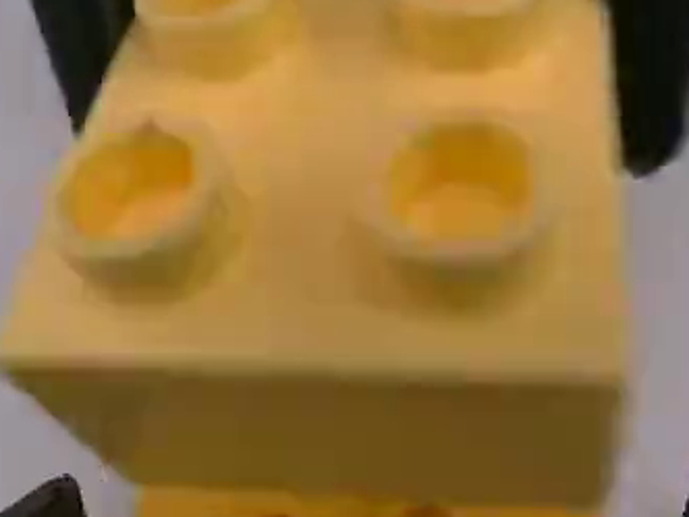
**Question:** Determine whether the pale yellow block at (328,175) is positioned at a distance of less than 100 mm from the camera.
**Answer:** Yes

**Question:** delta depth the spot at pixel (189,509) vs the spot at pixel (443,241), in millimeters? Tell me briefly.
**Answer:** It's 38 mm deeper.

**Question:** How far is the spot at pixel (75,329) away from the pale yellow block at (328,175), in millimeters? Tell me briefly.
**Answer:** Somewhere around 17 mm.

**Question:** what is distance of the spot at pixel (75,329) to the camera
(Unit: millimeters) Tell me briefly.
**Answer:** I'd estimate 46 mm.

**Question:** Determine whether the spot at pixel (673,515) is positioned farther from the camera than the spot at pixel (528,333).
**Answer:** Yes

**Question:** How far off is the spot at pixel (428,453) from whoever took this picture, in millimeters? Tell me briefly.
**Answer:** It's about 48 mm away.

